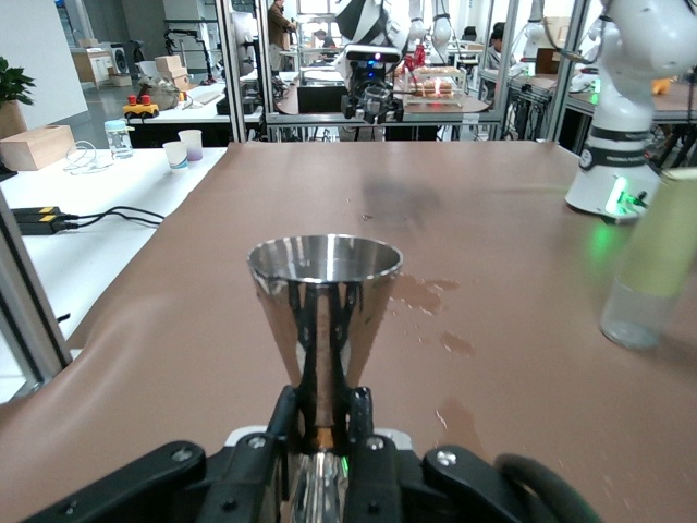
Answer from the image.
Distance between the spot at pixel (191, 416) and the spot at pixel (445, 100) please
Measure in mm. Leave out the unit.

2237

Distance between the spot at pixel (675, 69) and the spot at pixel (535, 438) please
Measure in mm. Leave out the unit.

766

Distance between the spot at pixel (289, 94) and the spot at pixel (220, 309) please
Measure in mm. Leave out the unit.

2187

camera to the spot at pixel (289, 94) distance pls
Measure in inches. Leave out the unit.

99.7

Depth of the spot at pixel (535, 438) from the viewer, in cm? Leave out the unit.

44.5

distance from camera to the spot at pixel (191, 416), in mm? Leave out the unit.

473

